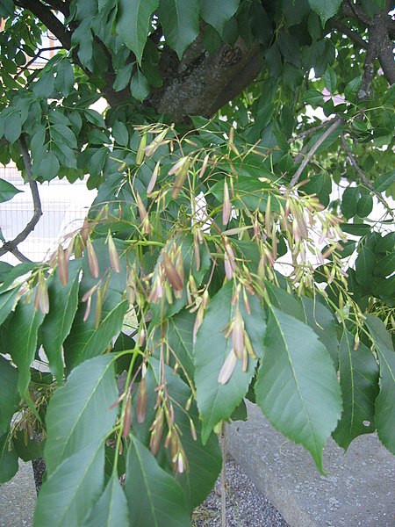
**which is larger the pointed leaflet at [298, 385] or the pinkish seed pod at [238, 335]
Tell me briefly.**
That would be the pointed leaflet.

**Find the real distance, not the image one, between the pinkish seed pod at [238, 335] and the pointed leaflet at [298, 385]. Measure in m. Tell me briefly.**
Roughly 0.040 m.

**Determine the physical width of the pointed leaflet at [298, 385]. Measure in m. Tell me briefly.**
I'd estimate 0.039 m.

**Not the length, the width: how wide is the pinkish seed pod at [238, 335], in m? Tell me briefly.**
It measures about 0.005 m.

